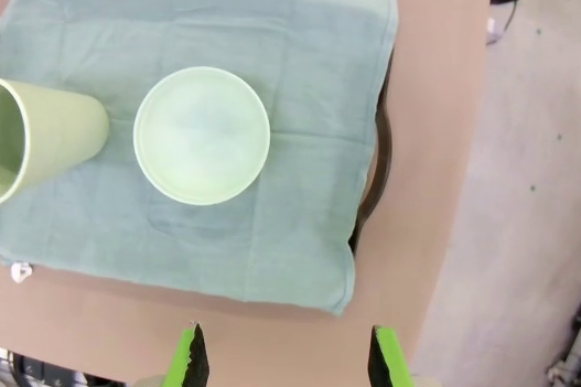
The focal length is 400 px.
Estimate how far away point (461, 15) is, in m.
0.339
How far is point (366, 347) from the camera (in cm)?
44.0
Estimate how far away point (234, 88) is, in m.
0.316
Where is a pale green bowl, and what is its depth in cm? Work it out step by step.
Pixel: (201, 127)
Opposite edges: (201, 67), (201, 204)
Span in pixels = 204 - 67 = 137 px
Actual span ≈ 11.5 cm
Distance = focal length · actual span / span in pixels = 400 · 11.5 / 137 = 33.6 cm
